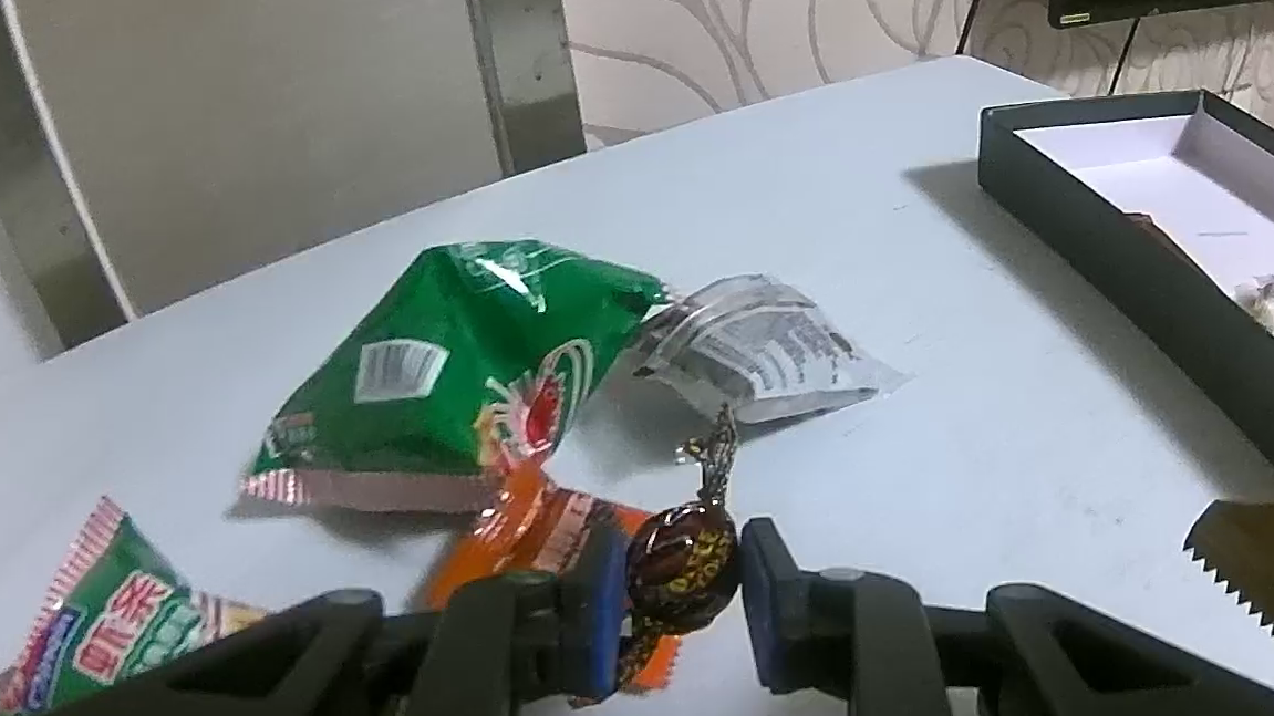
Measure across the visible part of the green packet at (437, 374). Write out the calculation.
Physical span ≈ 6.6 cm
Edges: (369, 313), (529, 457)
Span in the image = √((529 − 369)² + (457 − 313)²) = 215 px
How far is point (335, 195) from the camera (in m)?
0.485
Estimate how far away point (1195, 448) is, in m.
0.241
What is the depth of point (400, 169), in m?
0.496
